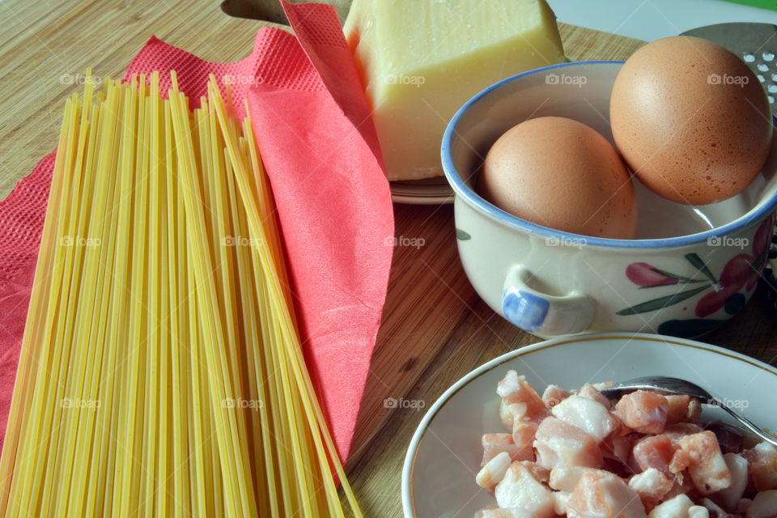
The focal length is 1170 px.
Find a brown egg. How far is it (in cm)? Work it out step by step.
Position in the image: (690, 119)
Edge pixels: (642, 48), (740, 190)
Apparent size = √((740 - 642)² + (190 - 48)²) = 173 px
True size ≈ 4.8 cm
Depth = focal length · true size / apparent size = 1170 · 4.8 / 173 = 32.5 cm
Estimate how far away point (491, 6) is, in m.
0.41
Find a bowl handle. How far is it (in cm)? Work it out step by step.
Position in the image: (544, 307)
Edge pixels: (502, 292), (590, 324)
Apparent size = √((590 - 502)² + (324 - 292)²) = 94 px
True size ≈ 2.6 cm
Depth = focal length · true size / apparent size = 1170 · 2.6 / 94 = 32.4 cm
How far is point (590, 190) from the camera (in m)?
0.32
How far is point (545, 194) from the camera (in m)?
0.32
